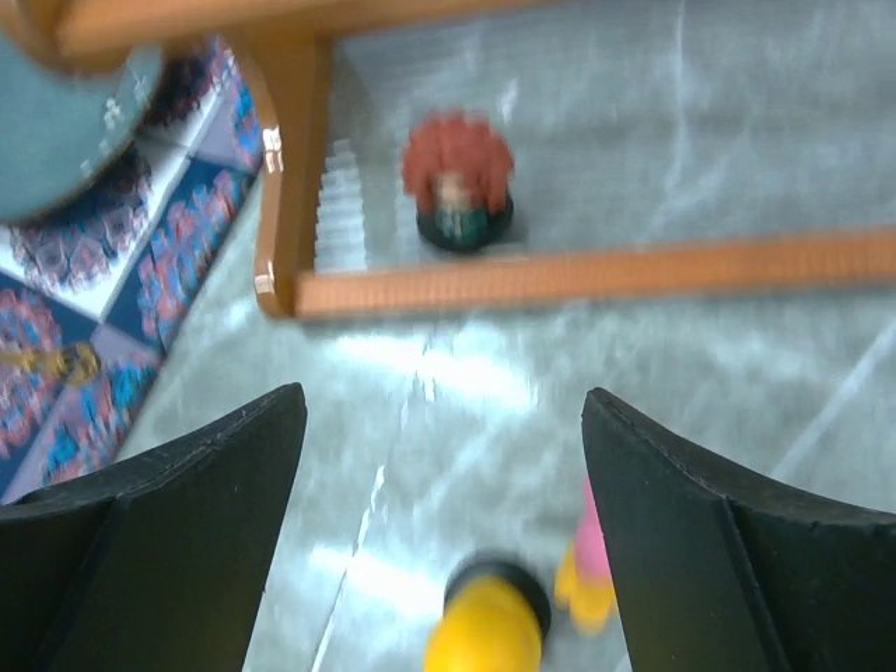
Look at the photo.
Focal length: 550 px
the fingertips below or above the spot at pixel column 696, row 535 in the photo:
above
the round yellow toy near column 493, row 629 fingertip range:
0.095 m
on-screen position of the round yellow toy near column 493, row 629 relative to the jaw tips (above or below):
below
